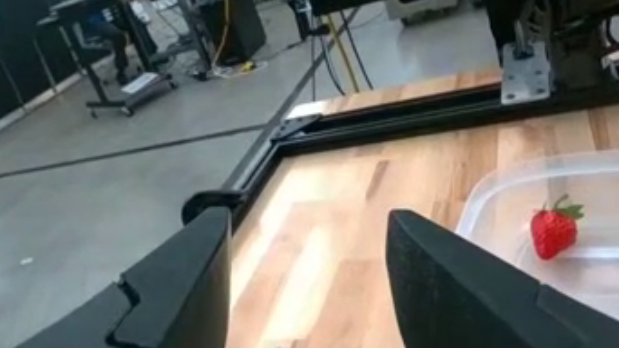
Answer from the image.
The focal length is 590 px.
please estimate depth for point (x=449, y=265)
(A) 13 centimetres (B) 8 centimetres
B
Along the optical axis, what's the offset from point (x=371, y=314) to point (x=326, y=0)?
(A) 13 centimetres (B) 57 centimetres (C) 27 centimetres (D) 118 centimetres
B
Which of these two is further from the camera: point (x=29, y=307), point (x=348, y=328)?
(A) point (x=29, y=307) (B) point (x=348, y=328)
A
Depth reading at point (x=538, y=135)?
(A) 37 centimetres (B) 303 centimetres (C) 151 centimetres (D) 75 centimetres
D
need distance point (x=326, y=0) to point (x=371, y=314)
(A) 44 centimetres (B) 16 centimetres (C) 73 centimetres (D) 27 centimetres
C
How far into the scene is point (x=596, y=280), counting from the camera?
(A) 31 centimetres (B) 129 centimetres (C) 80 centimetres (D) 49 centimetres
D
